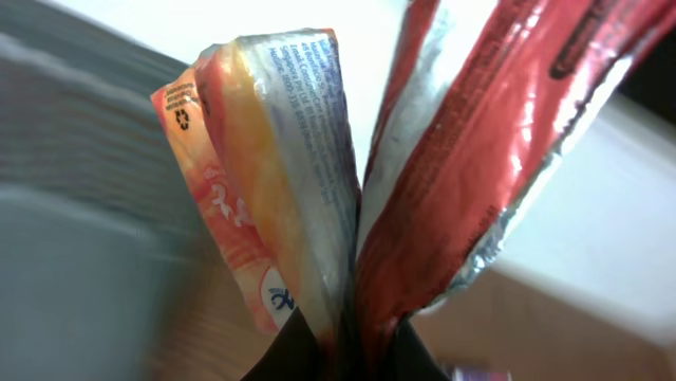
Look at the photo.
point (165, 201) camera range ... 19.9 inches
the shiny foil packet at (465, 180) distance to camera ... 2.6 inches
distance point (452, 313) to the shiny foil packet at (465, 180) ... 25.1 inches
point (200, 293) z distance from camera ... 18.3 inches
